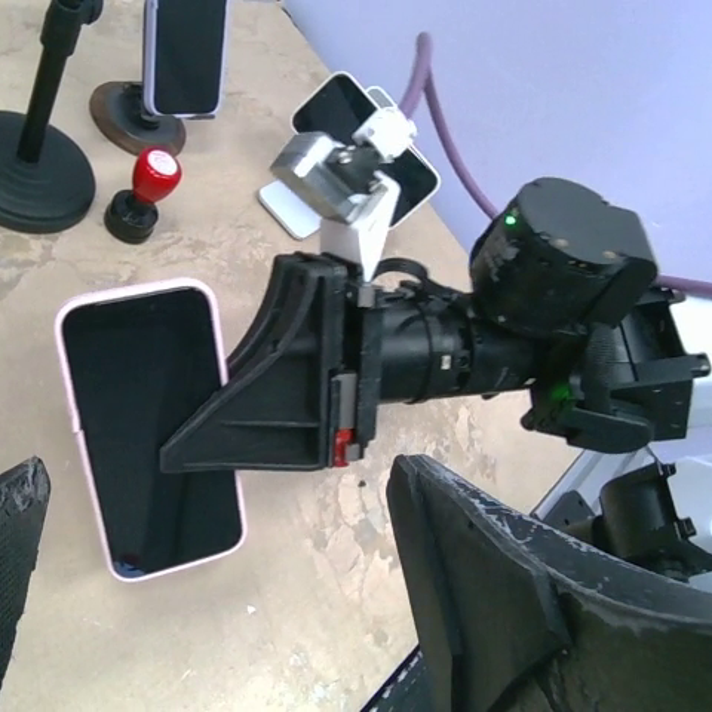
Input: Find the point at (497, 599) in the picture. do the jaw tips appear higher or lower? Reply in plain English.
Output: The jaw tips are higher in the picture.
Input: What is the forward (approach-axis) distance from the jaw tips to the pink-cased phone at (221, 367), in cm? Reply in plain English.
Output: Still 12.5 cm.
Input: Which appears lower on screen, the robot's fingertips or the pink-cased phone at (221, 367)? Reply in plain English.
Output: The robot's fingertips are lower in the picture.
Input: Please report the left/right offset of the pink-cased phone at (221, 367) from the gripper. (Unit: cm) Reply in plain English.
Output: Best guess: 1.3 cm left.
